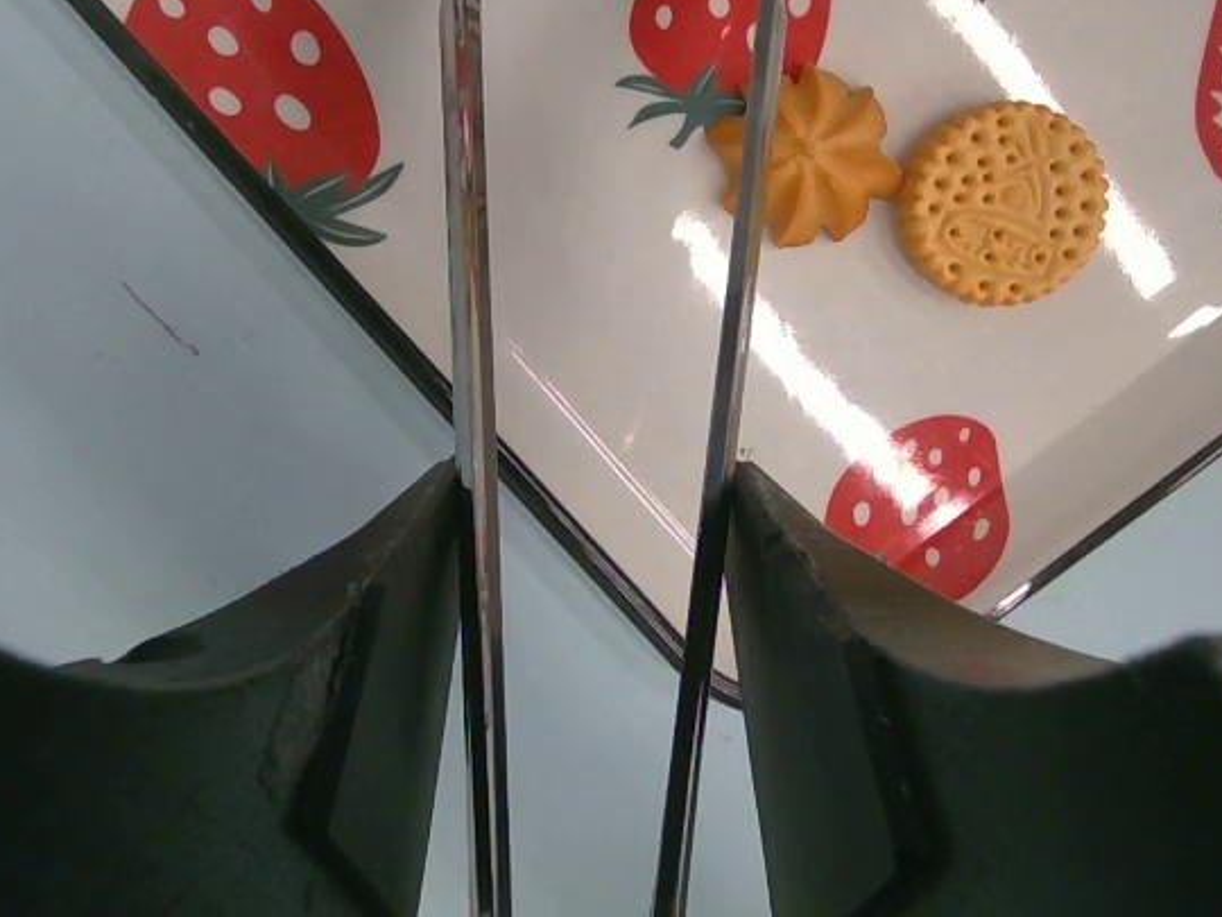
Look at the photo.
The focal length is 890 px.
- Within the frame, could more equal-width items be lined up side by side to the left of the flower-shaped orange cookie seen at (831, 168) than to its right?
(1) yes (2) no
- (1)
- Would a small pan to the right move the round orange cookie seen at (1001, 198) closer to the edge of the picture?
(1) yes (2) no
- (2)
